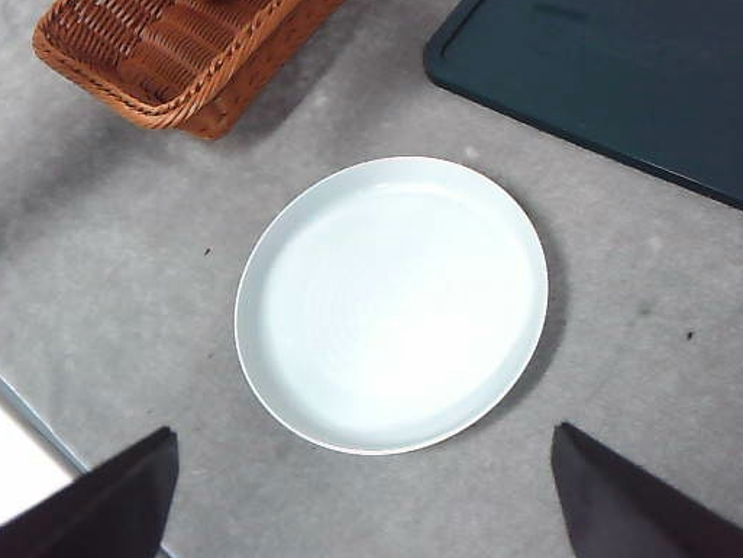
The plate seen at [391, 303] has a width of 18.4 cm.
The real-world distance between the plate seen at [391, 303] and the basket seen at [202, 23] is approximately 30.6 cm.
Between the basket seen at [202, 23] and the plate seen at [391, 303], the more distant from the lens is the basket.
